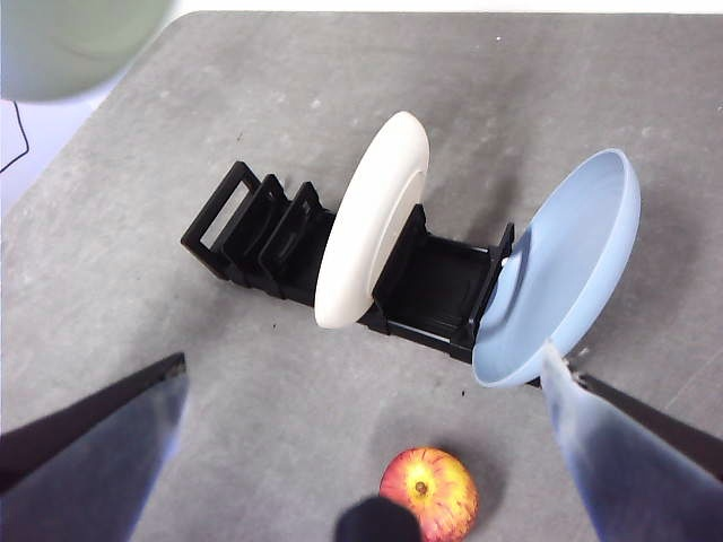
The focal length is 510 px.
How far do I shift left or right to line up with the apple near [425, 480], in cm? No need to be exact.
4 centimeters to the right.
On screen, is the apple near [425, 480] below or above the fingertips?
Below.
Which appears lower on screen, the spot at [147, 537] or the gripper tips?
The spot at [147, 537].
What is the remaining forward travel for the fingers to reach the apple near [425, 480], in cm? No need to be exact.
17 centimeters.
